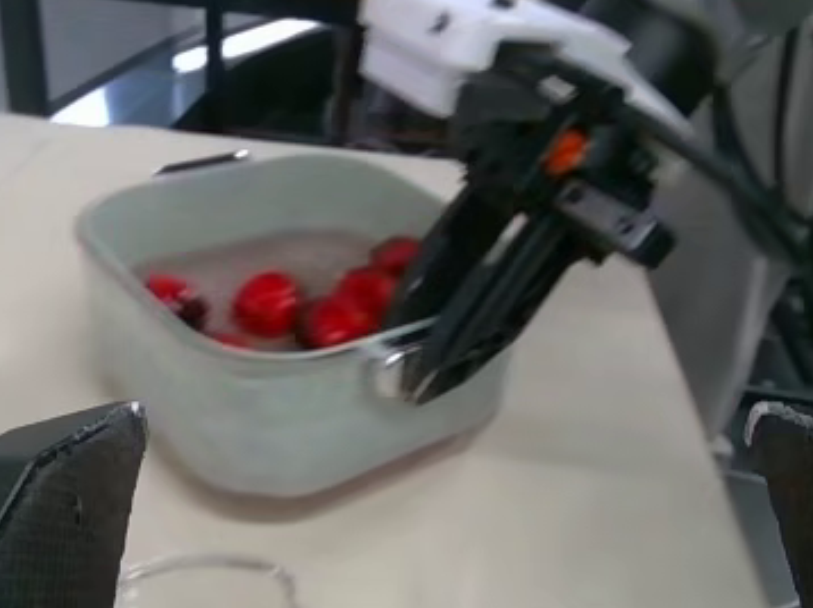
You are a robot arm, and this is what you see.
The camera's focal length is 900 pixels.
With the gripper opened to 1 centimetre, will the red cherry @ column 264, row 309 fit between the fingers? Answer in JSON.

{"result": false}

